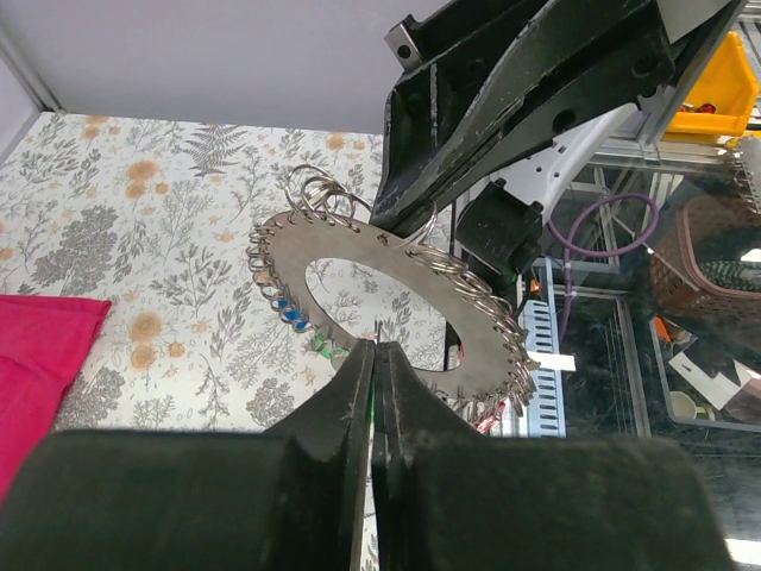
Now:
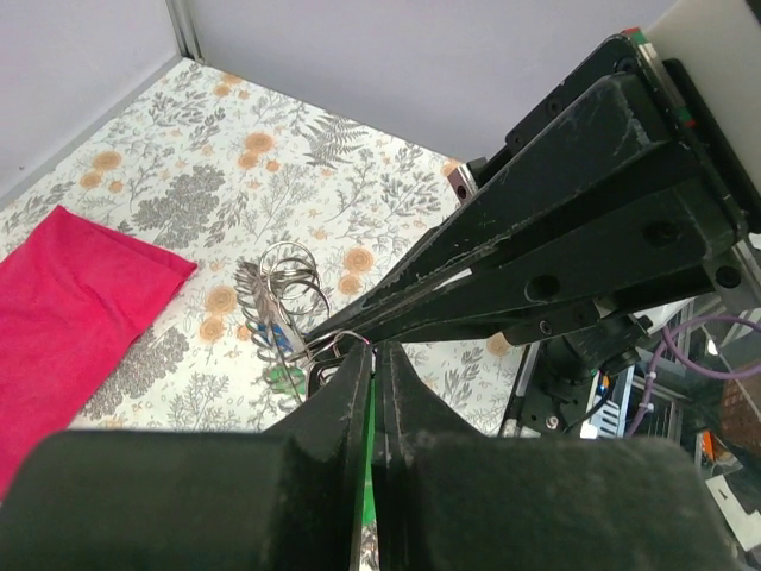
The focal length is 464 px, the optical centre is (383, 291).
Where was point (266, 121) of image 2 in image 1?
[144, 149]
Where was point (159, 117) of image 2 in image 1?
[33, 175]
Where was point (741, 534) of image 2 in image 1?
[711, 397]
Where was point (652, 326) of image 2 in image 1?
[543, 209]
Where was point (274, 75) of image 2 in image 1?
[140, 104]
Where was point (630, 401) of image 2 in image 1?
[555, 295]
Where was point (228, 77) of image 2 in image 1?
[94, 119]
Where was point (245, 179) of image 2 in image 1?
[138, 208]
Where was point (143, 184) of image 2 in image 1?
[34, 243]
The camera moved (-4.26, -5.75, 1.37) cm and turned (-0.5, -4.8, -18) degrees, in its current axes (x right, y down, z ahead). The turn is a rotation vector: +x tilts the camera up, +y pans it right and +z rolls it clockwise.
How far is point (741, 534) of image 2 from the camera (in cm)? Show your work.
Same point in image 1: (711, 397)
Lens distortion: small
Corrected for the turn = (711, 397) rotated by (0.5, 4.8, 18) degrees = (719, 507)
Shift in y = 507 - 534 = -27 px
Pixels from centre = 507 - 291 = 216 px
Depth = (focal length × move down - pixels from centre × move ahead) / shift = (464 × (-5.75) - 216 × 1.37) / (-27) = (-2668 - 295.92) / (-27) = -2963.92 / (-27) = 109.8 cm
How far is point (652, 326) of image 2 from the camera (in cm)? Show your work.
Same point in image 1: (543, 209)
Lens distortion: small
Corrected for the turn = (543, 209) rotated by (0.5, 4.8, 18) degrees = (607, 264)
Shift in y = 264 - 326 = -62 px
Pixels from centre = 264 - 291 = -27 px
Depth = (focal length × move down - pixels from centre × move ahead) / shift = (464 × (-5.75) - (-27) × 1.37) / (-62) = (-2668 - (-36.99)) / (-62) = -2631.01 / (-62) = 42.4 cm
